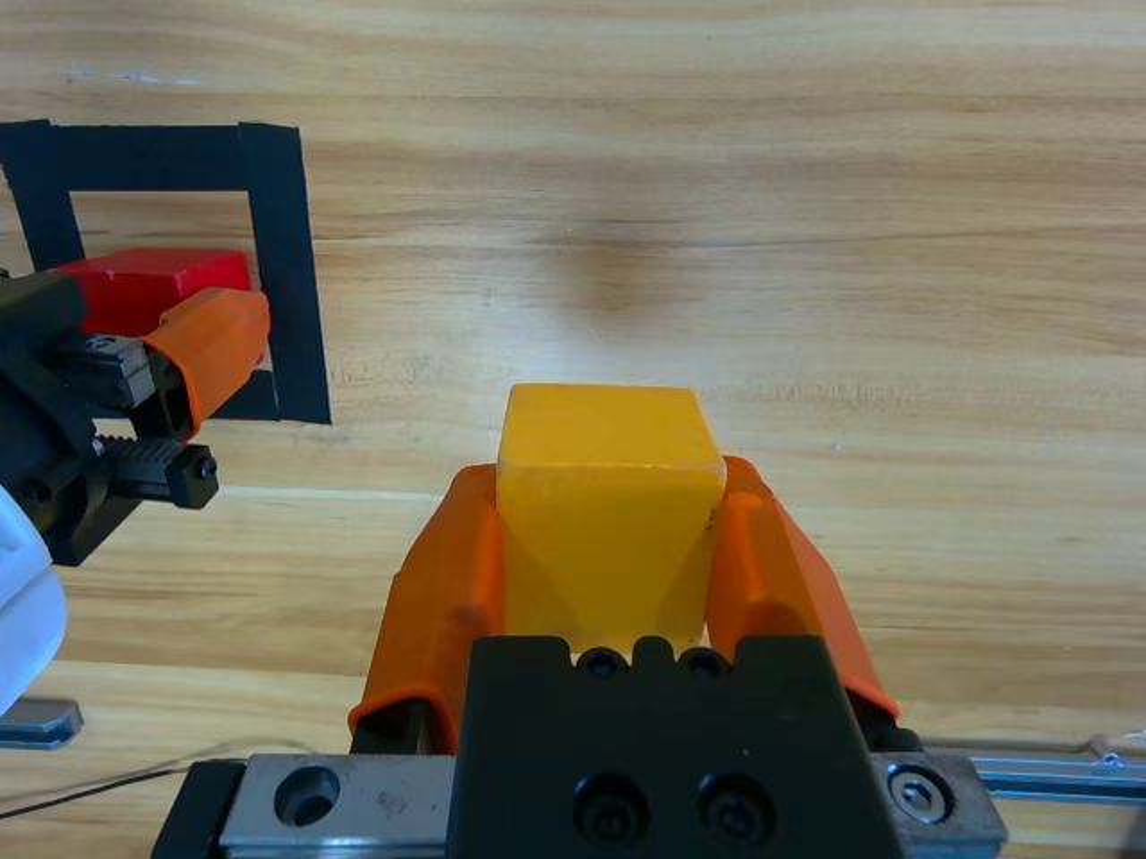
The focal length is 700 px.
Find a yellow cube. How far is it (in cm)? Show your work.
Position in the image: (611, 473)
Endpoints: (502, 518), (715, 518)
Apparent span = 715 - 502 = 213 px
True span: about 3.8 cm
Distance from the camera = focal length * true span / apparent span = 700 * 3.8 / 213 = 12.5 cm
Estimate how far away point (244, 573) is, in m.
0.291
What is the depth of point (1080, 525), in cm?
26.4
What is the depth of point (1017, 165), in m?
0.217
